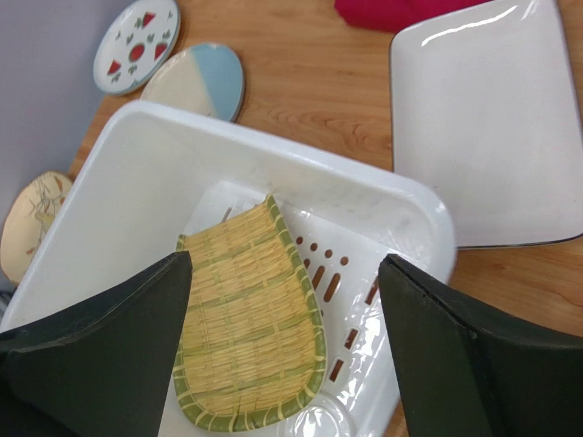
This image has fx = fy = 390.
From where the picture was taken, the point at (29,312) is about 0.37 m away.
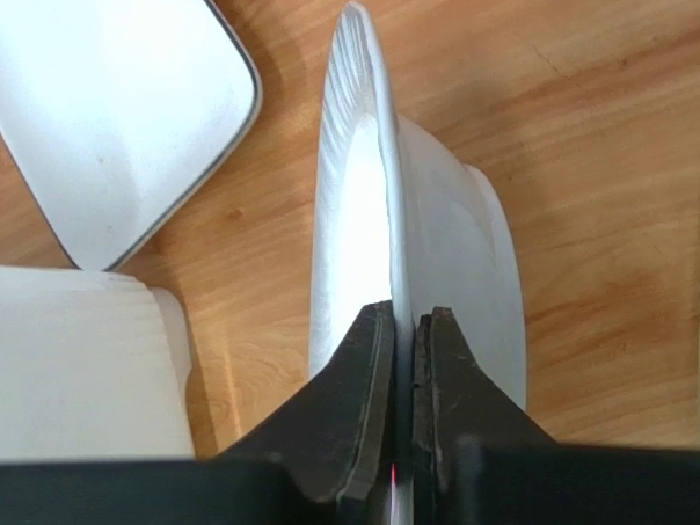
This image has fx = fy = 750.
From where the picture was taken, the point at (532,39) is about 0.32 m away.
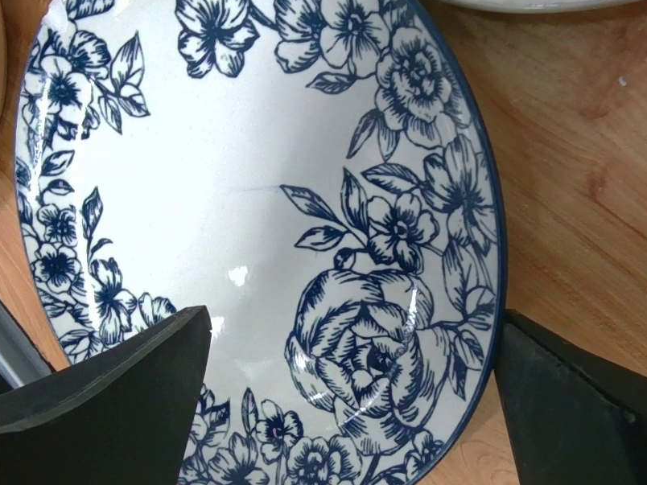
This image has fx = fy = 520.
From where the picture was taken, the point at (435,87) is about 0.13 m away.
